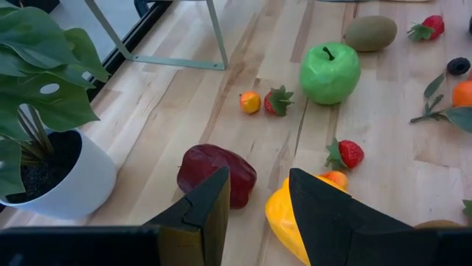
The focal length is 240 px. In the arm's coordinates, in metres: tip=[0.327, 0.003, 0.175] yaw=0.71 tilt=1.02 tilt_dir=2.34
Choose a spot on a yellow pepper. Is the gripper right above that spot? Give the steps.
Yellow pepper: at (279, 210)
Going straight down, the gripper lands at: (266, 256)
Offset right in the image ≈ 0.013 m
Offset up in the image ≈ 0.024 m
Image right, in the arm's axes = (cos(yaw), sin(yaw)) = (cos(0.71), sin(0.71)) = (0.758, 0.652)
Image up, in the arm's axes = (-sin(yaw), cos(yaw)) = (-0.652, 0.758)
Move = offset right · image right + offset up · image up = 0.013 · (0.758, 0.652) + 0.024 · (-0.652, 0.758) = (-0.006, 0.027) m
Target = tip + move = (0.327, 0.003) + (-0.006, 0.027) = (0.321, 0.030) m
Distance to move = √((-0.006)² + 0.027²) = 0.028 m
Lined up (within 0.02 m)? 0.028 ≥ 0.02, so no
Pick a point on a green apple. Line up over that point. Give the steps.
Green apple: at (330, 72)
Going straight down, the gripper lands at: (266, 256)
Offset right in the image ≈ 0.090 m
Offset up in the image ≈ 0.180 m
Image right, in the arm's axes = (cos(yaw), sin(yaw)) = (cos(0.71), sin(0.71)) = (0.758, 0.652)
Image up, in the arm's axes = (-sin(yaw), cos(yaw)) = (-0.652, 0.758)
Move = offset right · image right + offset up · image up = 0.090 · (0.758, 0.652) + 0.180 · (-0.652, 0.758) = (-0.049, 0.195) m
Target = tip + move = (0.327, 0.003) + (-0.049, 0.195) = (0.278, 0.198) m
Distance to move = √((-0.049)² + 0.195²) = 0.201 m
Lined up to begin with (within 0.02 m)? 0.201 ≥ 0.02, so no
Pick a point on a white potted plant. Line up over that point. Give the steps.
White potted plant: at (57, 171)
Going straight down, the gripper lands at: (266, 256)
Offset right in the image ≈ -0.215 m
Offset up in the image ≈ 0.074 m
Image right, in the arm's axes = (cos(yaw), sin(yaw)) = (cos(0.71), sin(0.71)) = (0.758, 0.652)
Image up, in the arm's axes = (-sin(yaw), cos(yaw)) = (-0.652, 0.758)
Move = offset right · image right + offset up · image up = -0.215 · (0.758, 0.652) + 0.074 · (-0.652, 0.758) = (-0.211, -0.084) m
Target = tip + move = (0.327, 0.003) + (-0.211, -0.084) = (0.116, -0.081) m
Distance to move = √((-0.211)² + (-0.084)²) = 0.227 m
Lined up to begin with (within 0.02 m)? 0.227 ≥ 0.02, so no
